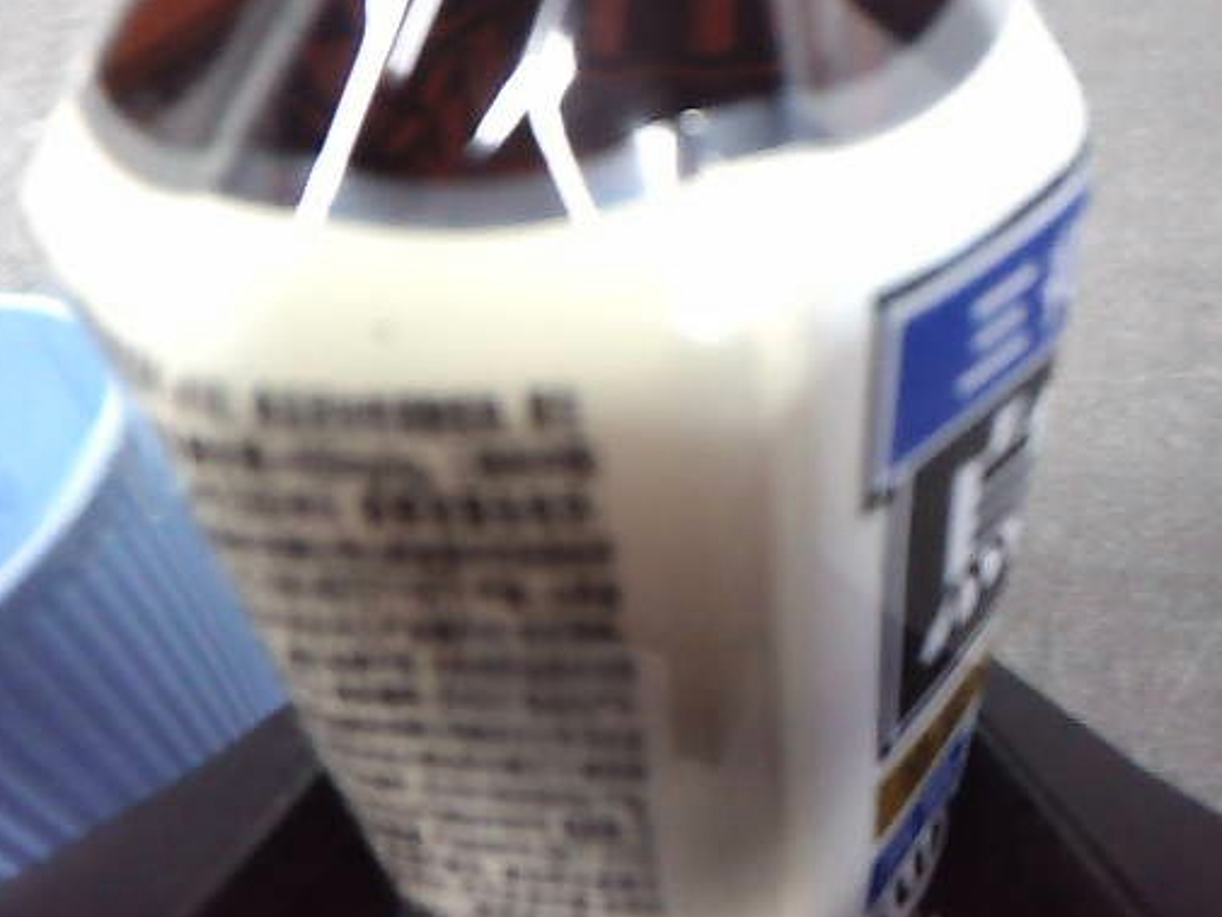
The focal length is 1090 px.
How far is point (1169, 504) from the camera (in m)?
0.234
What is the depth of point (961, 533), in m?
0.067
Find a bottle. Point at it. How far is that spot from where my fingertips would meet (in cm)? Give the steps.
Where the fingertips would meet: pixel (669, 638), depth ~ 12.3 cm
Bottle: pixel (557, 197), depth ~ 5.4 cm
Forward = object depth - fingertip depth = 5.4 - 12.3 = -6.9 cm
Right of the fingertips ~ -0.6 cm
Down from the fingertips ~ -3.9 cm
Total distance = sqrt(forward**2 + right**2 + down**2) = sqrt((-6.9)**2 + (-0.6)**2 + (-3.9)**2) = 7.9 cm
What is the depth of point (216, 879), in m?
0.072
